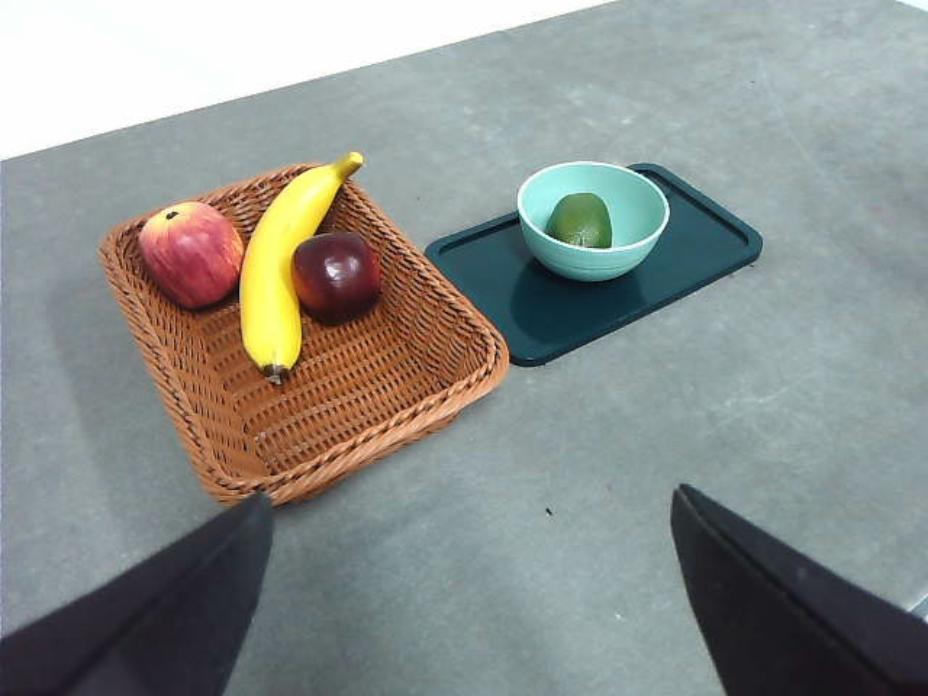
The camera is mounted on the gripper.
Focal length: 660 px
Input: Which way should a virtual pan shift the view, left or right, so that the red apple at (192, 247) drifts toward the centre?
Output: left
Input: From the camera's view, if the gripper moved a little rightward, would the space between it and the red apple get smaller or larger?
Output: larger
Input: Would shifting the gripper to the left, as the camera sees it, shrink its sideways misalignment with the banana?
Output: yes
